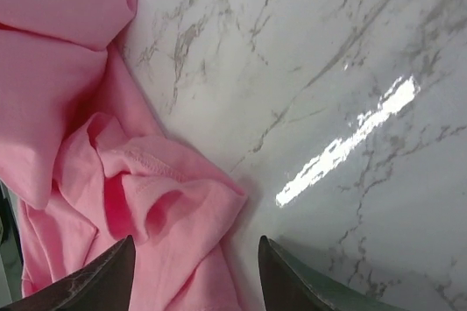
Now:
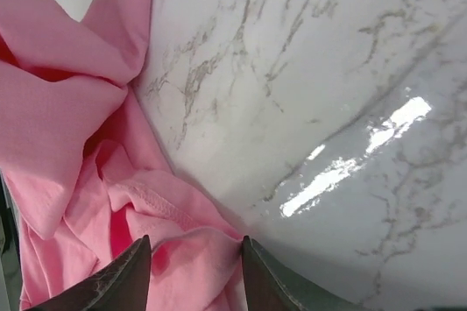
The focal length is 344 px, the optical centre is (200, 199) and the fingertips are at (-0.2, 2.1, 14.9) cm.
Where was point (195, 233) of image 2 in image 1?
[191, 187]
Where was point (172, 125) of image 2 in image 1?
[163, 91]
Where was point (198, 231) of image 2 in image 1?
[193, 185]
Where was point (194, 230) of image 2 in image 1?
[189, 184]
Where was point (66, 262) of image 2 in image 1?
[65, 239]
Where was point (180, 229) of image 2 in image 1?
[176, 183]
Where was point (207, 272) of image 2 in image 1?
[203, 224]
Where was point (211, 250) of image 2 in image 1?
[207, 203]
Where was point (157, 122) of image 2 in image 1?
[148, 90]
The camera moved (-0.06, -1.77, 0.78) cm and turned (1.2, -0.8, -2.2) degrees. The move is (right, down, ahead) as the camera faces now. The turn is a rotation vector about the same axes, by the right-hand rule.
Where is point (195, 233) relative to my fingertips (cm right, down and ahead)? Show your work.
In image 1: (191, 187)
Lens distortion: small
Without the rotation = (191, 187) rotated by (-1.2, 0.8, 2.2) degrees = (196, 194)
Shift in y = 194 − 233 = -39 px
Pixels from centre = 194 − 199 = -5 px
Depth = (focal length × move down − pixels from centre × move ahead) / shift = (344 × (-1.77) − (-5) × 0.78) / (-39) = (-608.88 − (-3.9)) / (-39) = -604.98 / (-39) = 15.5 cm
Right of the camera = (x − centre x) × depth / focal length = (195 − 200) × 15.5 / 344 = -0.2 cm
Down from the camera = (y − centre y) × depth / focal length = (233 − 199) × 15.5 / 344 = 1.5 cm
From the fingertips = (right, down, depth) − fingertips = (-0.2, 1.5, 15.5) − (-0.2, 2.1, 14.9) = (0.0, -0.6, 0.6) cm
Between the fingers? maybe
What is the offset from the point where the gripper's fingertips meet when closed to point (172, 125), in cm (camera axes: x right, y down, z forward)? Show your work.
In image 1: (163, 91)
Lens distortion: small
Without the rotation = (163, 91) rotated by (-1.2, 0.8, 2.2) degrees = (172, 98)
Shift in y = 98 − 125 = -27 px
Pixels from centre = 98 − 199 = -101 px
Depth = (focal length × move down − pixels from centre × move ahead) / shift = (344 × (-1.77) − (-101) × 0.78) / (-27) = (-608.88 − (-78.78)) / (-27) = -530.1 / (-27) = 19.6 cm
Right of the camera = (x − centre x) × depth / focal length = (172 − 200) × 19.6 / 344 = -1.6 cm
Down from the camera = (y − centre y) × depth / focal length = (125 − 199) × 19.6 / 344 = -4.2 cm
From the fingertips = (right, down, depth) − fingertips = (-1.6, -4.2, 19.6) − (-0.2, 2.1, 14.9) = (-1.4, -6.3, 4.7) cm
Between the fingers? no
